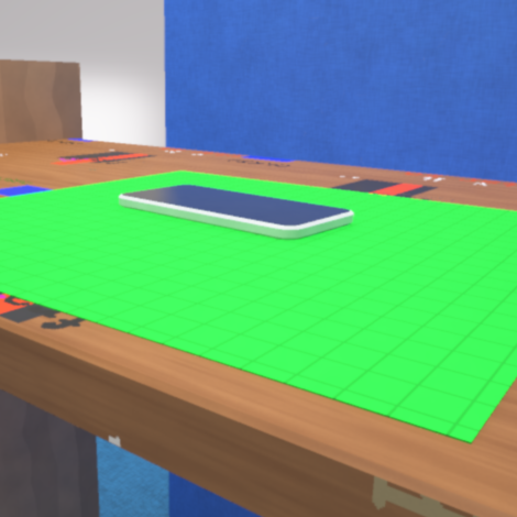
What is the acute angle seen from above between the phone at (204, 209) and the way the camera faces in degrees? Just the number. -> 52
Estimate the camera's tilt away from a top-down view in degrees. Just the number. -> 75
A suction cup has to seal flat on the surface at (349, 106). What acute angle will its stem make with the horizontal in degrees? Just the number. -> 0
